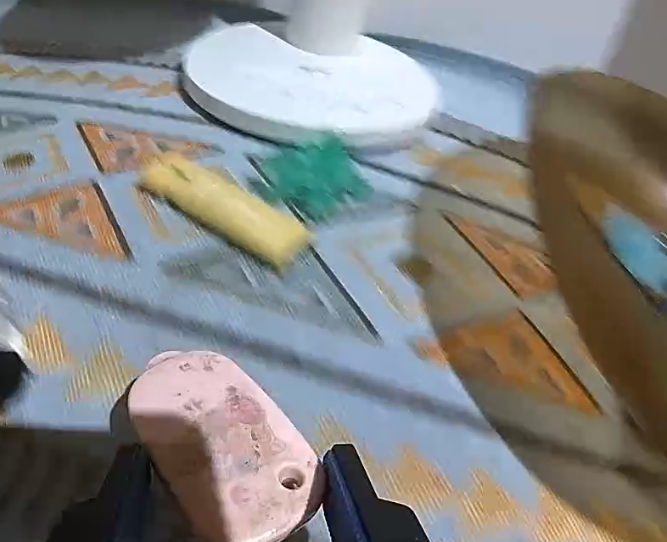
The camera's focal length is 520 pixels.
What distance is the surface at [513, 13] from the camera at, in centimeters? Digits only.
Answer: 34.3
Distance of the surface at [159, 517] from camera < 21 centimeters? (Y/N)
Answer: Y
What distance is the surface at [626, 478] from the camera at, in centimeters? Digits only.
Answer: 16.8
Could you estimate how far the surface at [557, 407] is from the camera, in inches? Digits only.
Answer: 7.3
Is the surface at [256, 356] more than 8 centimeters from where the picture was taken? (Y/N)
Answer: Y
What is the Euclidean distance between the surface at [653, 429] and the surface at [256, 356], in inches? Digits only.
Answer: 5.5
